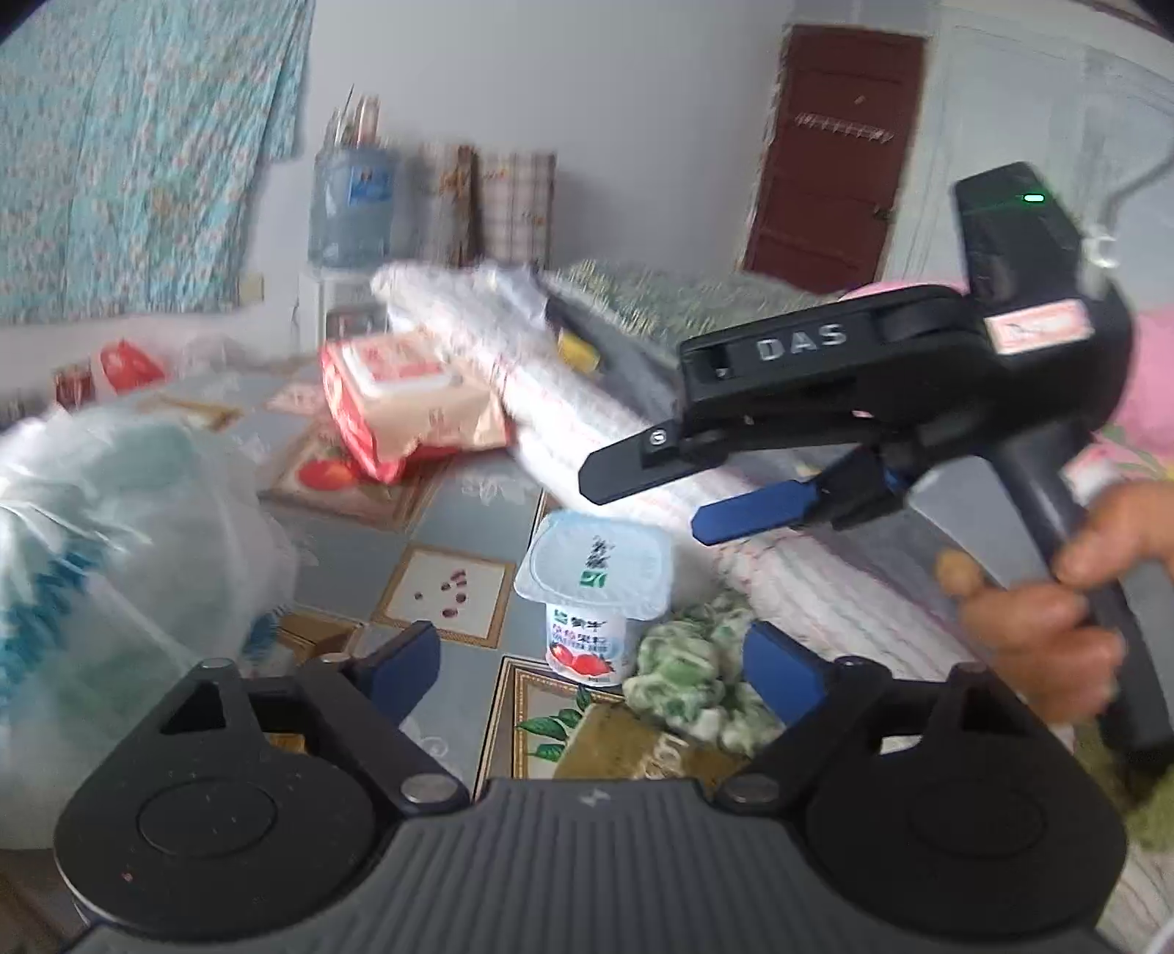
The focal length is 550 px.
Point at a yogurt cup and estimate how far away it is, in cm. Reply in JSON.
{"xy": [601, 577], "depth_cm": 22.3}
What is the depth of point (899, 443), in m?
0.143
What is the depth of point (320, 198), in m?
1.232
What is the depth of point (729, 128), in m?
2.120
